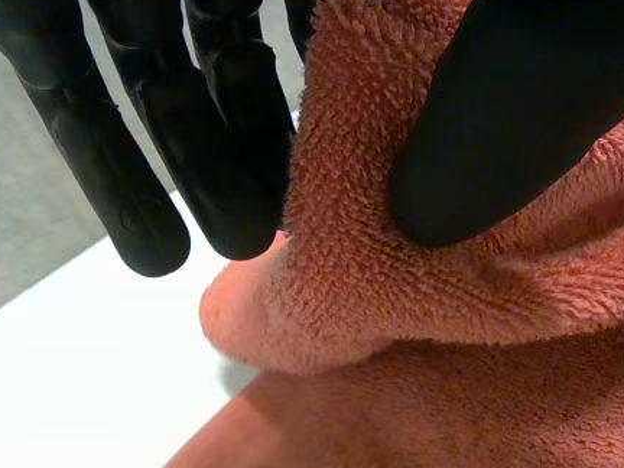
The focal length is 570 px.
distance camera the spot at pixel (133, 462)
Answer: around 24.9 cm
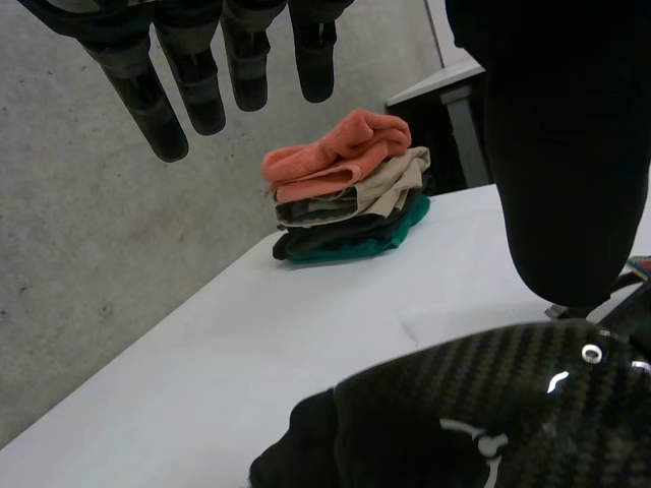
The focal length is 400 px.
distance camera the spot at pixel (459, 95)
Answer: around 158.6 cm
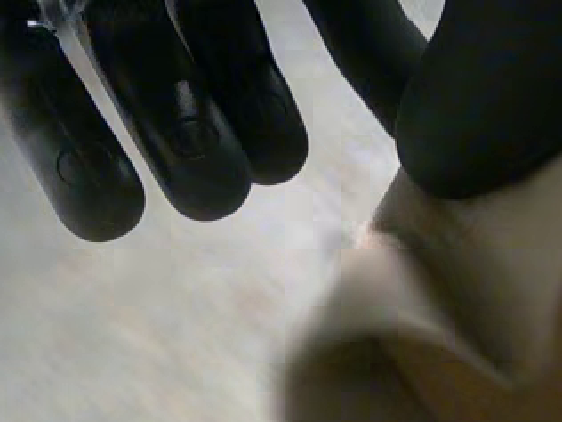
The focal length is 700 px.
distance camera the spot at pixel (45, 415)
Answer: around 83.8 cm
